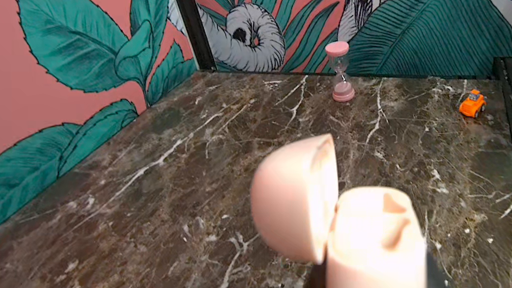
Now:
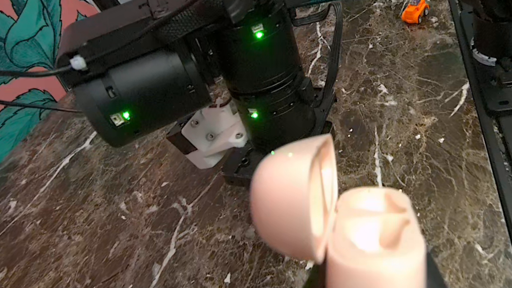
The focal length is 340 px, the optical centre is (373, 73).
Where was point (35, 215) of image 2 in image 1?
[108, 216]
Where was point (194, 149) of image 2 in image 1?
hidden
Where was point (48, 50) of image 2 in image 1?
[143, 68]
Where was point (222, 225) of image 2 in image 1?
[273, 271]
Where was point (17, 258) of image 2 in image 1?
[88, 253]
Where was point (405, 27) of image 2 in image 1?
[461, 119]
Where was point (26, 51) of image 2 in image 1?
[129, 66]
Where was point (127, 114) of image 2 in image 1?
moved
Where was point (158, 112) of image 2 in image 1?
moved
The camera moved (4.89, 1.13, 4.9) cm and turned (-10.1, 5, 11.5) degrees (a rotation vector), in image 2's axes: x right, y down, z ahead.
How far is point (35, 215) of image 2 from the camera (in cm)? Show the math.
In image 1: (108, 216)
Lens distortion: small, but non-square pixels can throw off triangulation
Depth ~ 42.3 cm
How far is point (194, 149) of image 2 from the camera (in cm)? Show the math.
In image 1: hidden, so can't triangulate
Depth ~ 30.7 cm
